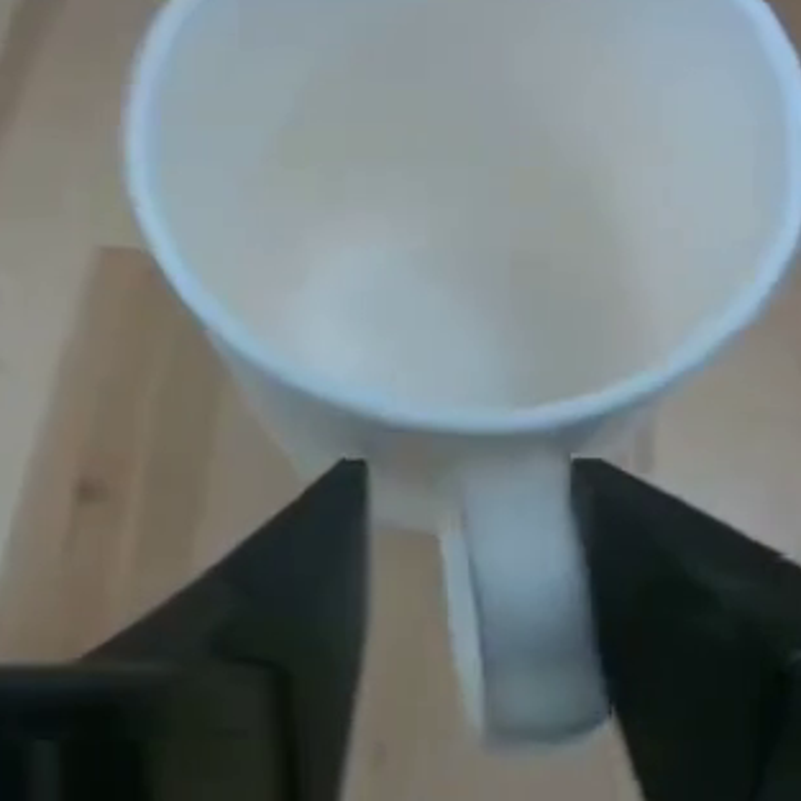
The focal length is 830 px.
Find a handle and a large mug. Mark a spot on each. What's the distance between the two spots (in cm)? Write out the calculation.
Handle: pixel (515, 561), depth ≈ 9.8 cm
Large mug: pixel (469, 111), depth ≈ 14.3 cm
Gap across the image ≈ 6.6 cm
Depth gap = 14.3 - 9.8 = 4.5 cm
Straight-line distance = sqrt(gap across the image^2 + depth gap^2) = sqrt(6.6^2 + 4.5^2) = 8.0 cm
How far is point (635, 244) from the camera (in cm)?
13.9
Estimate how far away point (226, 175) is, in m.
0.13
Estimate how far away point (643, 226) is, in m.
0.14
